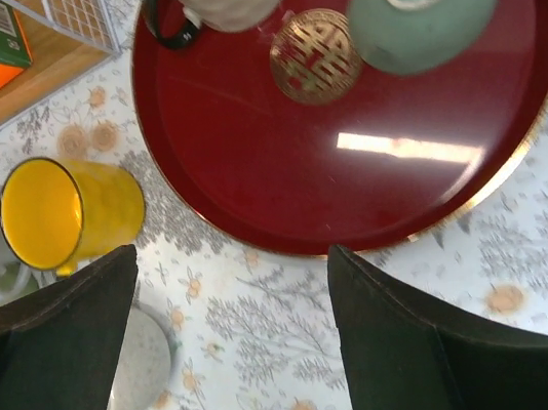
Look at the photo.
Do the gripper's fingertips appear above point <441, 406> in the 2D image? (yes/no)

Yes.

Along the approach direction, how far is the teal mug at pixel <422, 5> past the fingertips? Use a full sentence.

For the fingertips to be even with the teal mug at pixel <422, 5>, the arm must advance 146 millimeters.

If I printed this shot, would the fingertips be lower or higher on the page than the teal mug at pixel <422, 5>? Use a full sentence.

The fingertips are lower in the shot.

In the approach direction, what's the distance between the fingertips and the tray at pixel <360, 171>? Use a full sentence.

Only counting the approach direction, the tray at pixel <360, 171> is forward of the fingertip plane by 127 millimeters.

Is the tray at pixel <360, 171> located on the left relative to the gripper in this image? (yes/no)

no

